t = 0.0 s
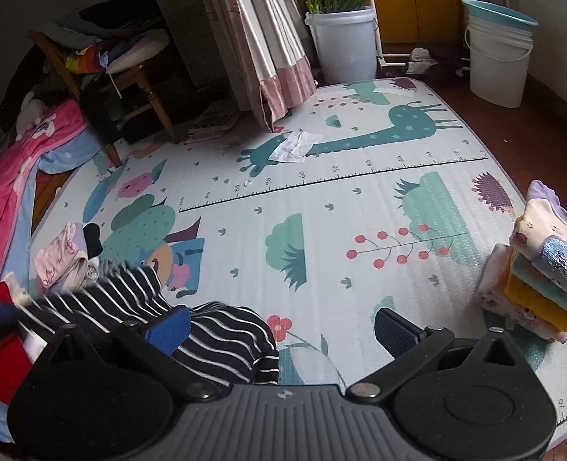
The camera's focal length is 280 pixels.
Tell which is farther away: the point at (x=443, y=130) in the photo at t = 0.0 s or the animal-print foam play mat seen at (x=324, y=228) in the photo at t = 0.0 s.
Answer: the point at (x=443, y=130) in the photo at t = 0.0 s
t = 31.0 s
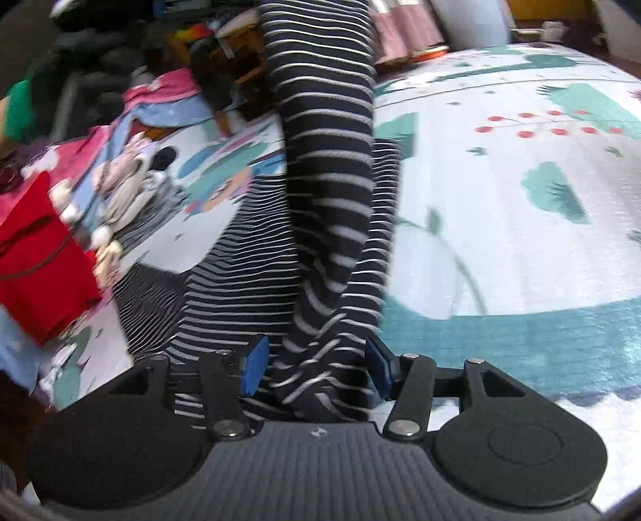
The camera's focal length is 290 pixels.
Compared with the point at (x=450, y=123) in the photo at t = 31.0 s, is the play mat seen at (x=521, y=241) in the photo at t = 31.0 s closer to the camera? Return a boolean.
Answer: true
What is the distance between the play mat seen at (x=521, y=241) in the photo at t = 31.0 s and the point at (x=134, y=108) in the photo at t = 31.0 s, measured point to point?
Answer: ~51.0 inches
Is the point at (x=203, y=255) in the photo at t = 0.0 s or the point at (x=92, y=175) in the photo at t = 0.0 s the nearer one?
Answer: the point at (x=203, y=255) in the photo at t = 0.0 s
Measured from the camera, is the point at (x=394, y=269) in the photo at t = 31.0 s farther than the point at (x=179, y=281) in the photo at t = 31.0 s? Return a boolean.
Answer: false
